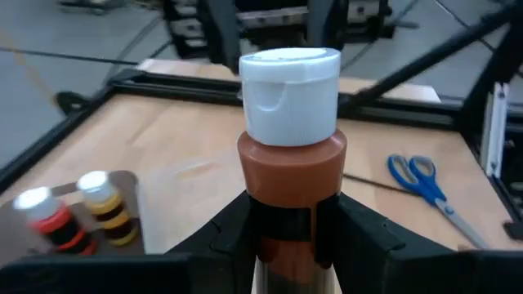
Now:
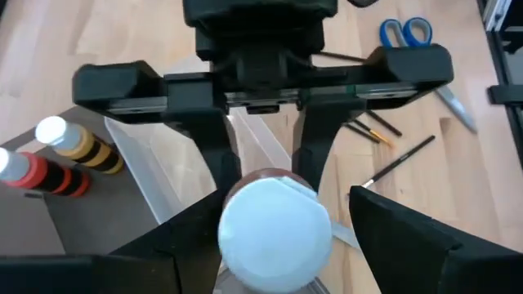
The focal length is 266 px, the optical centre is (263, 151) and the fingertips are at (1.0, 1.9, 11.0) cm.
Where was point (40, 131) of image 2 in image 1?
[83, 179]
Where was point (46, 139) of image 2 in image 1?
[84, 187]
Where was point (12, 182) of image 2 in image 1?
[32, 220]
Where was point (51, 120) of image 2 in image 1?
[95, 173]
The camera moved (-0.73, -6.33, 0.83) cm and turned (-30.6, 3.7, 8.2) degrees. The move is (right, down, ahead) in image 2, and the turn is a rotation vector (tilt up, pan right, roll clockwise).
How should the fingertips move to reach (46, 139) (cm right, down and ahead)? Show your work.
In image 1: (84, 187)
Lens distortion: small
With the camera's turn undone = (84, 187) rotated by (30.6, -3.7, -8.2) degrees = (45, 68)
Disparity in y = 68 - 139 = -71 px
Pixels from centre = 68 - 151 = -83 px
Depth = (focal length × move down - pixels from centre × move ahead) / disparity = (266 × (-6.33) - (-83) × 0.83) / (-71) = (-1683.78 - (-68.89)) / (-71) = -1614.89 / (-71) = 22.7 cm
Right of the camera ≈ -18.8 cm
Down from the camera ≈ -1.1 cm
Offset = (right, down, depth) - fingertips = (-18.8, -1.1, 22.7) - (1.0, 1.9, 11.0) = (-19.8, -3.0, 11.7) cm
Would the fingertips close on that exact spot? no
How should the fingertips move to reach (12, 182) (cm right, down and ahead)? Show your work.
In image 1: (32, 220)
Lens distortion: small
With the camera's turn undone = (32, 220) rotated by (30.6, -3.7, -8.2) degrees = (9, 110)
Disparity in y = 110 - 182 = -72 px
Pixels from centre = 110 - 151 = -41 px
Depth = (focal length × move down - pixels from centre × move ahead) / disparity = (266 × (-6.33) - (-41) × 0.83) / (-72) = (-1683.78 - (-34.03)) / (-72) = -1649.75 / (-72) = 22.9 cm
Right of the camera ≈ -21.9 cm
Down from the camera ≈ 2.7 cm
Offset = (right, down, depth) - fingertips = (-21.9, 2.7, 22.9) - (1.0, 1.9, 11.0) = (-22.9, 0.8, 11.9) cm
Would the fingertips close on that exact spot? no
